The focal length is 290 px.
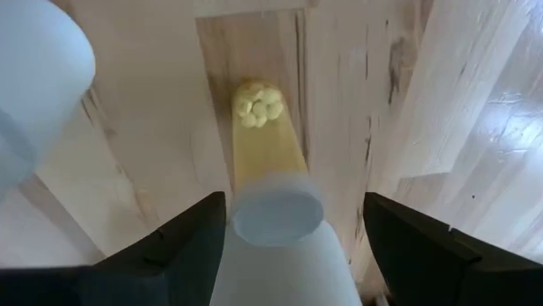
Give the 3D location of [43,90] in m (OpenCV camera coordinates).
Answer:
(-0.059, -0.016, 0.075)

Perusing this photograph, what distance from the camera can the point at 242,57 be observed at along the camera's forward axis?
4.24 inches

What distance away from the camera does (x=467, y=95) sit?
13.6 centimetres

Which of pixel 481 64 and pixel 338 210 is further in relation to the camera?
pixel 338 210

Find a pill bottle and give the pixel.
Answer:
(275, 206)

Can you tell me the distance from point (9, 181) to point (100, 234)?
0.346 ft

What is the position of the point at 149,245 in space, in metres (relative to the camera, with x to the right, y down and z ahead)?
(-0.028, 0.021, 0.067)

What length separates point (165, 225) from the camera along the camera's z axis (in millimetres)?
78

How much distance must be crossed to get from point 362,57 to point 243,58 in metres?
0.05

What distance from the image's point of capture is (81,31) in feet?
0.31

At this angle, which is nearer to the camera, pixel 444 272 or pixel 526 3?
pixel 444 272

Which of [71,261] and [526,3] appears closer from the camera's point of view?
[526,3]

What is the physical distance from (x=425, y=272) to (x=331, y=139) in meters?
0.08

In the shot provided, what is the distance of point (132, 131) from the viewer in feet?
0.40

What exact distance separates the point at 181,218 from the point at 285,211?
0.099 feet

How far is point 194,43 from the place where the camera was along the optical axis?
0.335 ft

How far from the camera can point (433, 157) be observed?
6.33 inches

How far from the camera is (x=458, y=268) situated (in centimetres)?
6.0
